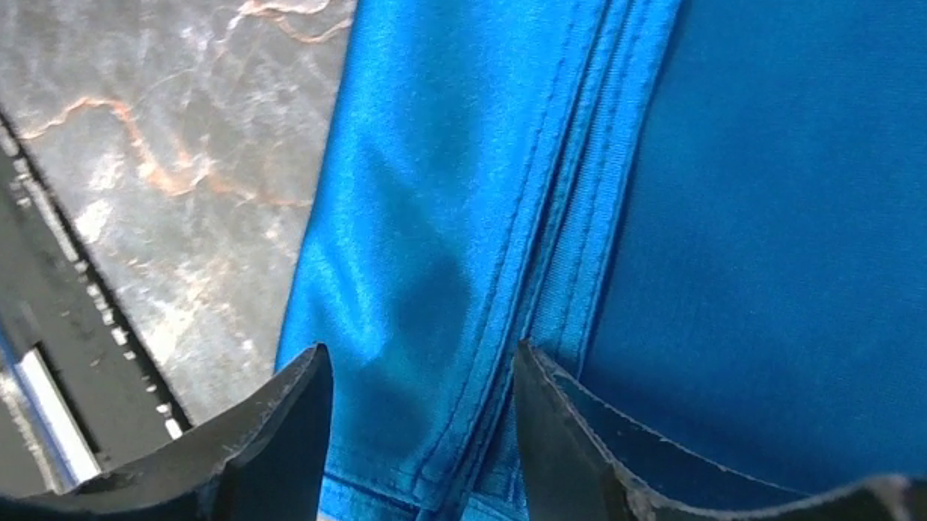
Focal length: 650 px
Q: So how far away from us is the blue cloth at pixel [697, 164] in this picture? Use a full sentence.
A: The range from the camera to the blue cloth is 131 mm.
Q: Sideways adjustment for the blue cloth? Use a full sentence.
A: I need to move sideways to line up with the blue cloth, and the move is 56 mm right.
